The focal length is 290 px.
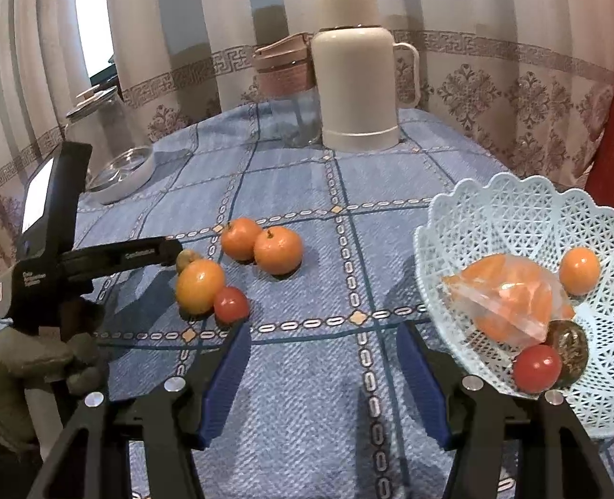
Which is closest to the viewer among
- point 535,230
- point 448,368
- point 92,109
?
point 448,368

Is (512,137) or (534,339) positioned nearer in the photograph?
(534,339)

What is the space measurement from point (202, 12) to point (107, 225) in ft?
1.552

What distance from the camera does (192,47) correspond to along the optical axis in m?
0.493

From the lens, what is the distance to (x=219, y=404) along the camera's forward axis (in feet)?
0.261

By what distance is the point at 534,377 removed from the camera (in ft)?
0.348

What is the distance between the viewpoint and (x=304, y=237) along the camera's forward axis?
0.267 m

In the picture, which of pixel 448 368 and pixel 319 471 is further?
pixel 319 471

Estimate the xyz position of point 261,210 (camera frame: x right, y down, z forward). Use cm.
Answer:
(-4.9, -4.3, 31.4)

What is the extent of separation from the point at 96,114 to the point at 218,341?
17.46 inches

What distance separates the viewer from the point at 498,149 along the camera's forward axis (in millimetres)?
630

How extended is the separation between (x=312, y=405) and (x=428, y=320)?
93 mm

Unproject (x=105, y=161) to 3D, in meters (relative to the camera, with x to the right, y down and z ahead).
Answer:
(-0.400, -0.172, 0.459)

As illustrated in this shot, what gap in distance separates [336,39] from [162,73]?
1.413ft

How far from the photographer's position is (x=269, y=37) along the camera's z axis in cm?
49.6

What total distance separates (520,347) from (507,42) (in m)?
0.724

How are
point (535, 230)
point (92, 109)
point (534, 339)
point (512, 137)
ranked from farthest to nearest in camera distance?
1. point (512, 137)
2. point (92, 109)
3. point (535, 230)
4. point (534, 339)

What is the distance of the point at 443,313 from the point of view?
152 millimetres

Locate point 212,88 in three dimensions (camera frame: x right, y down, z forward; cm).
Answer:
(-21.6, -35.8, 56.2)

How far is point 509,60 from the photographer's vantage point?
46.6 cm

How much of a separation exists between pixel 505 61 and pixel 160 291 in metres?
0.817

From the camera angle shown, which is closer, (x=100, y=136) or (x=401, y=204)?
(x=401, y=204)

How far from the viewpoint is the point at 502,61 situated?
48.0cm
